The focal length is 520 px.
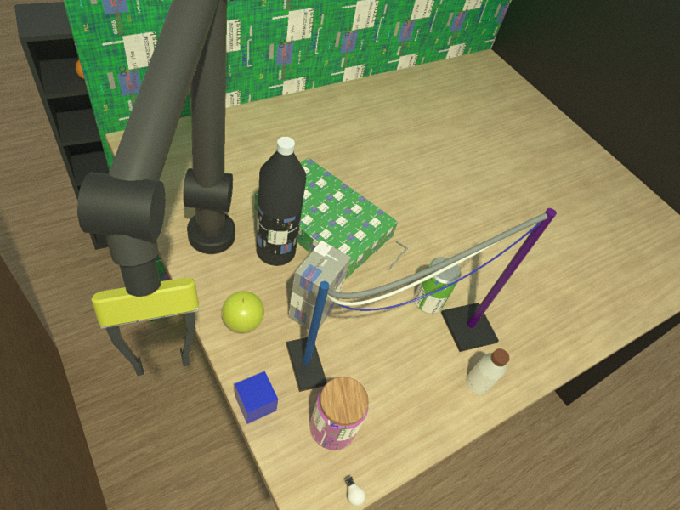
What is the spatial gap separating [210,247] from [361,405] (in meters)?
0.481

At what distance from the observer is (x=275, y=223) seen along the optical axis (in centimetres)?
102.0

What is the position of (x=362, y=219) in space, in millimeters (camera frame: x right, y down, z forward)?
(51, -79, 1175)

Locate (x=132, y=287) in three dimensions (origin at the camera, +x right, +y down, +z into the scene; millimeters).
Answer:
(-277, 44, 697)

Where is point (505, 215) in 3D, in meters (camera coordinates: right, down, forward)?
(0.422, -0.101, 1.334)

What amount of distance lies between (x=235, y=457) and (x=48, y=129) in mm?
1843

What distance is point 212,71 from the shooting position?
85.4cm

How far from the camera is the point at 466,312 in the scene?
111.7 centimetres

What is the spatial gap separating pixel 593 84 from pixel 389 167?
0.687 m

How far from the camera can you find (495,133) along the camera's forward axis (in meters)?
1.535

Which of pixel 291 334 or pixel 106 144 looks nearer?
pixel 291 334

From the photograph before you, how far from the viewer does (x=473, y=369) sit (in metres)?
1.005

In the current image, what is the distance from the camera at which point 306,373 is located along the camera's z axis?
3.209 feet

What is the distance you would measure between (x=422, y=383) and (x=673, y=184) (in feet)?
3.160

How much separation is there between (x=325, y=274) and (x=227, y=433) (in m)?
1.113

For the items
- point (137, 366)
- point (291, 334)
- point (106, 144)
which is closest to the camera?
point (137, 366)

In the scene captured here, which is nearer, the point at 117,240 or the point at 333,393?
the point at 117,240

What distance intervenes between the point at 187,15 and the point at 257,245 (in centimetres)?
50.1

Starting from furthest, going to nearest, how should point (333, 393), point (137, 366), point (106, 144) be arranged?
point (106, 144) > point (333, 393) > point (137, 366)

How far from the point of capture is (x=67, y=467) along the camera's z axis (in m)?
1.237

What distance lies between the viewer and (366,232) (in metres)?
1.155

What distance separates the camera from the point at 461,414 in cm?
99.3

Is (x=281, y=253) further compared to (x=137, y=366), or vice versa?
(x=281, y=253)
